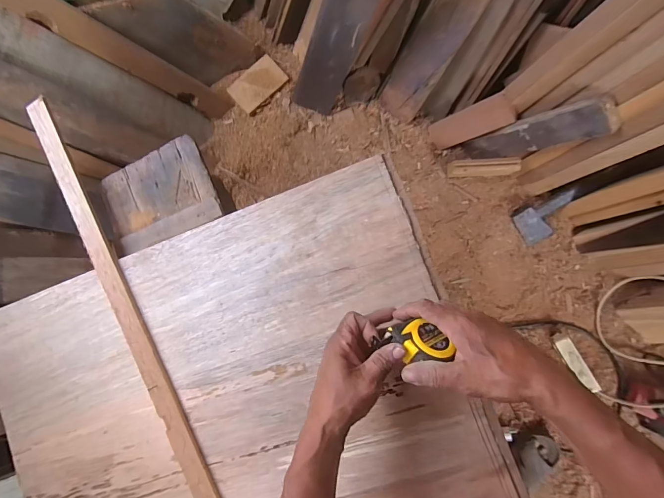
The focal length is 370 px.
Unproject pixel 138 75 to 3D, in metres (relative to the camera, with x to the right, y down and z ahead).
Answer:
(-0.502, -0.447, 0.888)

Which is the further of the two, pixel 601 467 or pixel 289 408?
pixel 289 408

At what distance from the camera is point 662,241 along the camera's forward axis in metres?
0.932

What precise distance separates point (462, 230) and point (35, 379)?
1.091 metres

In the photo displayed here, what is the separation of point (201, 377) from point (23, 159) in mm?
645

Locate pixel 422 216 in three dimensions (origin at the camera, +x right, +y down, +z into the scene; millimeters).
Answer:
(265, -101, 1138)

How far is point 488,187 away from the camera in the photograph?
1145mm

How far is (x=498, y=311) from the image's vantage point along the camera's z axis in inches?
45.28

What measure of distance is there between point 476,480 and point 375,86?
3.241ft

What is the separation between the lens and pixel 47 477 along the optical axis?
536mm

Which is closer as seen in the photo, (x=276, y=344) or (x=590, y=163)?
(x=276, y=344)

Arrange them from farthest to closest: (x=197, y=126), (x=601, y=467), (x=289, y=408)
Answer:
(x=197, y=126), (x=289, y=408), (x=601, y=467)

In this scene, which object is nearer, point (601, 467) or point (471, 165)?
point (601, 467)

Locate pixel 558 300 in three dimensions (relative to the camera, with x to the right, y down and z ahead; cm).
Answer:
(65.3, 14.8, 114.7)

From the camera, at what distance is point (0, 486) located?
0.615m

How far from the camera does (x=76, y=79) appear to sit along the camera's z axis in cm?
79.2

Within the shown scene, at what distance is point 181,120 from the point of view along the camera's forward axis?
1013 millimetres

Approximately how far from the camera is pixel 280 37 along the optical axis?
1.110m

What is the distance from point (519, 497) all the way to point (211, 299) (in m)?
0.481

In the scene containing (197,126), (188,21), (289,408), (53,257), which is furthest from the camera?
(197,126)

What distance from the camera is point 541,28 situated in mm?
936

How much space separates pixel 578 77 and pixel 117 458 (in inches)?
44.28

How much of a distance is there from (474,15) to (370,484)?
3.304 feet
